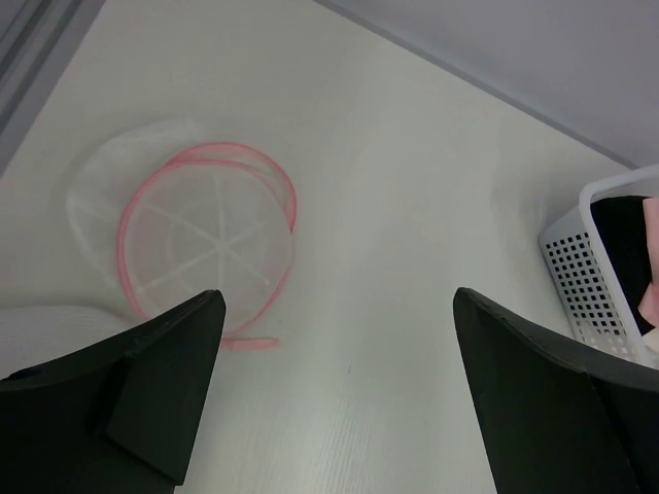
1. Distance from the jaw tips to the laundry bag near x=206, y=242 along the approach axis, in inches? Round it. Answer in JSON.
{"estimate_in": 7}
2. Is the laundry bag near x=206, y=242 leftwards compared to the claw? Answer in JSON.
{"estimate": true}
